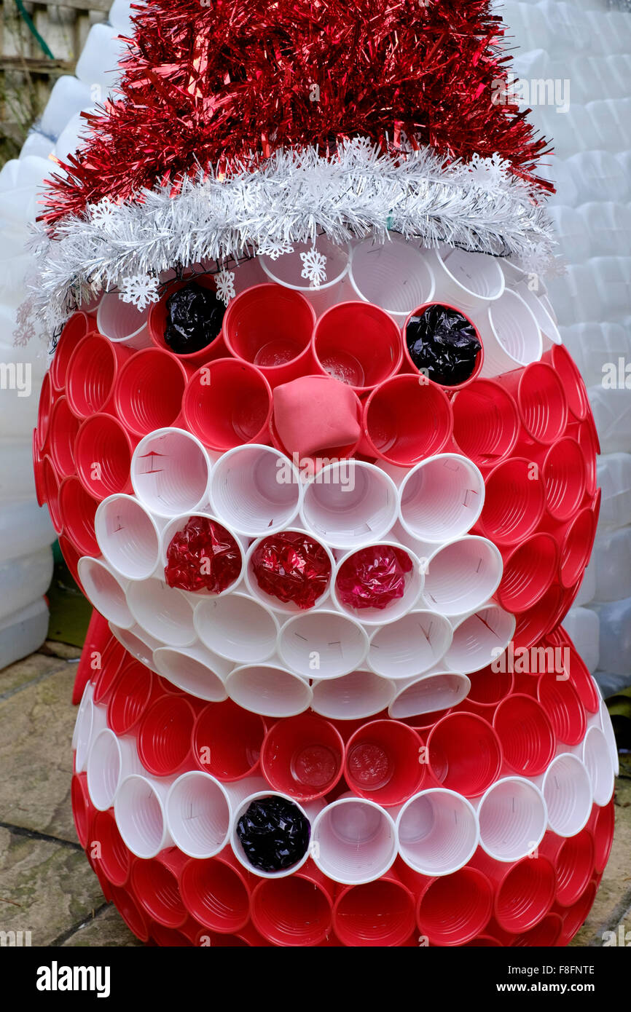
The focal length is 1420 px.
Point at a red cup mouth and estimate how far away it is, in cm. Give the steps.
Location: (358, 345)
Opposite edges: (321, 316), (394, 373)
Size in the image = sqrt((394 - 321)**2 + (373 - 316)**2) = 93 px
Physical size ~ 6.7 cm
Distance = focal length * physical size / size in the image = 1420 * 6.7 / 93 = 102.3 cm
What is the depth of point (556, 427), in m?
1.079
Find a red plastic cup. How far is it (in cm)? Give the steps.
Location: (272, 331)
Opposite edges: (243, 292), (302, 374)
Size in the image = sqrt((302 - 243)**2 + (374 - 292)**2) = 101 px
Physical size ~ 7.4 cm
Distance = focal length * physical size / size in the image = 1420 * 7.4 / 101 = 104.0 cm
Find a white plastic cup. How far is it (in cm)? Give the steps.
Location: (350, 504)
Opposite edges: (301, 512), (397, 495)
Size in the image = sqrt((397 - 301)**2 + (512 - 495)**2) = 97 px
Physical size ~ 6.9 cm
Distance = focal length * physical size / size in the image = 1420 * 6.9 / 97 = 101.0 cm
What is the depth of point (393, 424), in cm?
104.3
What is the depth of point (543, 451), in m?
1.063
